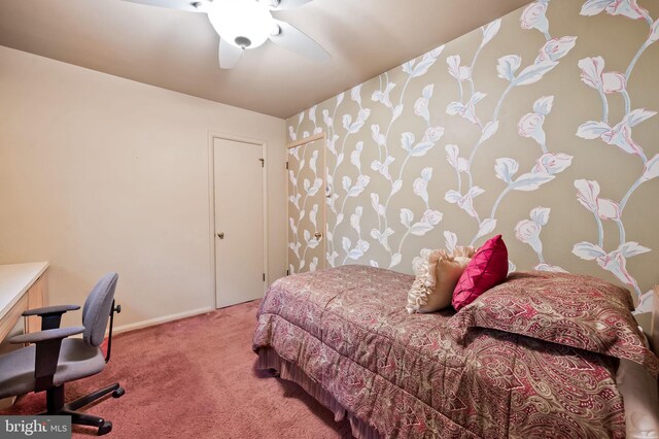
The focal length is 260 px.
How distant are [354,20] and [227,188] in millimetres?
2302

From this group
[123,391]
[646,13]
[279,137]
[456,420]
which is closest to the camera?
[456,420]

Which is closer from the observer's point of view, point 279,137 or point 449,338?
point 449,338

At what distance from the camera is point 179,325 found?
9.21 ft

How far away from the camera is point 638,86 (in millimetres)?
1366

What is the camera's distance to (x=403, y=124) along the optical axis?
239cm

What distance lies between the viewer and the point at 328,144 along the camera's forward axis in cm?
313

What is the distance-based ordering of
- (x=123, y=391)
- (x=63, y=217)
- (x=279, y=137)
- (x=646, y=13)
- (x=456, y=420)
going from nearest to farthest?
(x=456, y=420), (x=646, y=13), (x=123, y=391), (x=63, y=217), (x=279, y=137)

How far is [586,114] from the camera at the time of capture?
1510 mm

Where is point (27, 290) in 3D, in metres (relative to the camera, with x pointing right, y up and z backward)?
(-1.92, -0.45, -1.65)

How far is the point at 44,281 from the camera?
223cm

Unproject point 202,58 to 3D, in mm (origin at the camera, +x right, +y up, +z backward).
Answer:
(-1094, 1386, -2238)

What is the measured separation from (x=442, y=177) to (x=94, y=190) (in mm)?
3191

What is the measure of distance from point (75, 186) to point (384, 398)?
3.07 metres

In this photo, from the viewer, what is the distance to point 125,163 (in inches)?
103

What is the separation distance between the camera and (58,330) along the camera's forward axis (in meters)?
1.25

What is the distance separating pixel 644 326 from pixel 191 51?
352cm

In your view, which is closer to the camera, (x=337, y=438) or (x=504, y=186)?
(x=337, y=438)

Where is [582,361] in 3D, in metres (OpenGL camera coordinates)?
(0.81, -0.45, -0.83)

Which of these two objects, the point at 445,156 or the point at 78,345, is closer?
the point at 78,345

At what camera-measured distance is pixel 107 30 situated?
6.20ft

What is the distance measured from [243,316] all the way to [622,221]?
10.7 ft

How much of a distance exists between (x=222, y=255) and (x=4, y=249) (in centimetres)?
176
